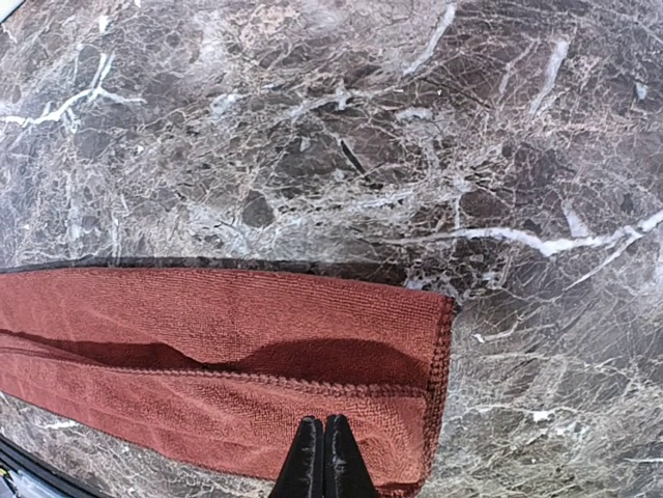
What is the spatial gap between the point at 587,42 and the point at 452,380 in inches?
6.69

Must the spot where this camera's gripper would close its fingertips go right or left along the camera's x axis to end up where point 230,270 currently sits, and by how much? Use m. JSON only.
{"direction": "left", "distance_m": 0.043}

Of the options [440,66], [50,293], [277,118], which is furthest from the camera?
[50,293]

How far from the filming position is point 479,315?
0.14 m

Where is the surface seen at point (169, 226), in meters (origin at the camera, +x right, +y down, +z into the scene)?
(-0.079, -0.012, 0.172)

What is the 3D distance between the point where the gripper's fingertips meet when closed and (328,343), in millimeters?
61

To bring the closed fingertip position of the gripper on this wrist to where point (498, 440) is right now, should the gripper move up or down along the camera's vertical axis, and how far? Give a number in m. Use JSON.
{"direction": "down", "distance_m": 0.045}

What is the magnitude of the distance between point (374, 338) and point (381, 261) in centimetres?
3.3

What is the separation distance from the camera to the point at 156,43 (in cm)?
15.9

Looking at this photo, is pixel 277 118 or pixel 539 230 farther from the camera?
pixel 277 118

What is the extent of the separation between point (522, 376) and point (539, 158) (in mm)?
98

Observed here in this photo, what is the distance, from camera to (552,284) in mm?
132

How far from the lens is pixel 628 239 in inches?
4.70

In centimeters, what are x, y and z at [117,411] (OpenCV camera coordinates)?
(-13.8, 10.9, 19.6)

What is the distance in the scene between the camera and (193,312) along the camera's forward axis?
0.17 metres

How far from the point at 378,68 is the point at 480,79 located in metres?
0.04

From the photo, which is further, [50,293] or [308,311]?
[50,293]

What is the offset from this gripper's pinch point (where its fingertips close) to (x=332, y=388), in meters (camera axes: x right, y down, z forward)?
(0.004, 0.010, 0.057)

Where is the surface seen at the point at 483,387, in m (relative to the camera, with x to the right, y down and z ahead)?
(0.075, 0.064, 0.146)

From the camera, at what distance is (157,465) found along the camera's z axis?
0.21 metres

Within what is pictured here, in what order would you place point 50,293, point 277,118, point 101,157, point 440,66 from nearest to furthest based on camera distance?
point 440,66 → point 277,118 → point 101,157 → point 50,293

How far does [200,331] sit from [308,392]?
0.06 metres

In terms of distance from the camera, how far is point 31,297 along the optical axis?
20.9 centimetres

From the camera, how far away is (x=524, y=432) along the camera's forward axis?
14.3 centimetres

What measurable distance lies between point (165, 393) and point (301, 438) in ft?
0.44

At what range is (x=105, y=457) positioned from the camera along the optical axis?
0.744 ft

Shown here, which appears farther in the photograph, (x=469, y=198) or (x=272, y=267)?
(x=272, y=267)
